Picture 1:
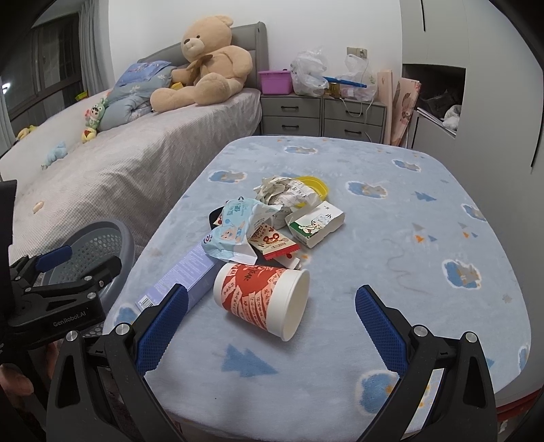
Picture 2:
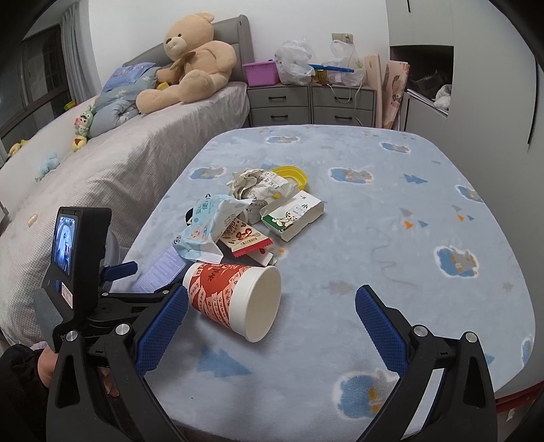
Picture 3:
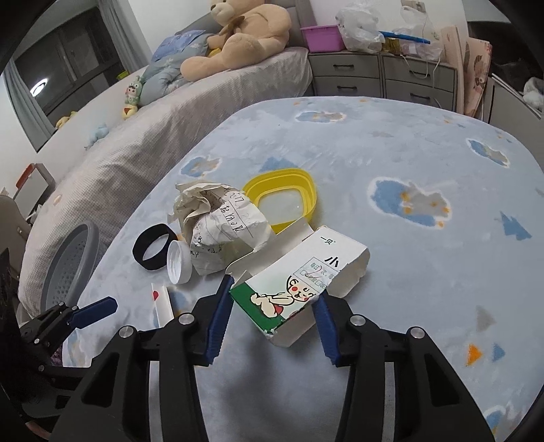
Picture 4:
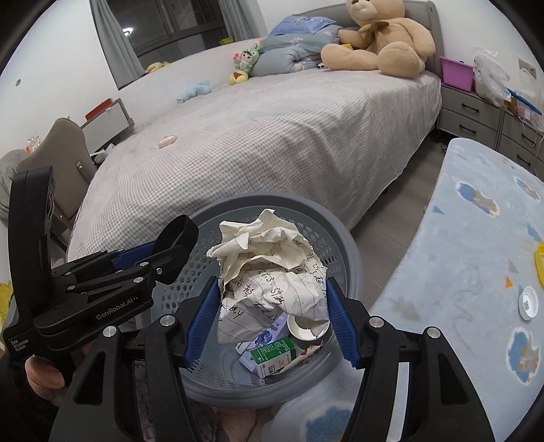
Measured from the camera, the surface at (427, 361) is 4.5 centimeters away.
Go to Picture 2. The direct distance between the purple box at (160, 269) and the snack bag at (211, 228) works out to 8.8 centimeters.
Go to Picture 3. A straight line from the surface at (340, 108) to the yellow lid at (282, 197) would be 24.2 centimeters long.
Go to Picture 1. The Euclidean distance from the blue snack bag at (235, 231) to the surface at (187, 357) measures 15.1 centimeters.
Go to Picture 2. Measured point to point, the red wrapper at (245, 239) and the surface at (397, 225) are 21.9 centimeters apart.
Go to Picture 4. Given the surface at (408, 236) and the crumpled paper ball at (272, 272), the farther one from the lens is the surface at (408, 236).
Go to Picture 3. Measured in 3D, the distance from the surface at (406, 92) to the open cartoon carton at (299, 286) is 135.0 centimeters.
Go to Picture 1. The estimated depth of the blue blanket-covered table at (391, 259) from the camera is 25.7 centimeters.
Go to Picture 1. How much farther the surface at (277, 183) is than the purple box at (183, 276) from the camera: 6.7 centimeters.
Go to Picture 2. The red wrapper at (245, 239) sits 23.5 centimeters from the camera.
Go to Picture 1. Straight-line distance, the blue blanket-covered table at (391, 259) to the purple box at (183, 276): 27.1 centimeters.
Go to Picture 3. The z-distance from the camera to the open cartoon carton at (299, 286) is 10.5 centimeters.
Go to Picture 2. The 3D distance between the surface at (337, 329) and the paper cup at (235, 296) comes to 11.0 centimeters.
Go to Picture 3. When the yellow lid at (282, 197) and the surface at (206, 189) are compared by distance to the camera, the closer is the surface at (206, 189).
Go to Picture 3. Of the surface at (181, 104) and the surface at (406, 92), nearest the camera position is the surface at (181, 104).
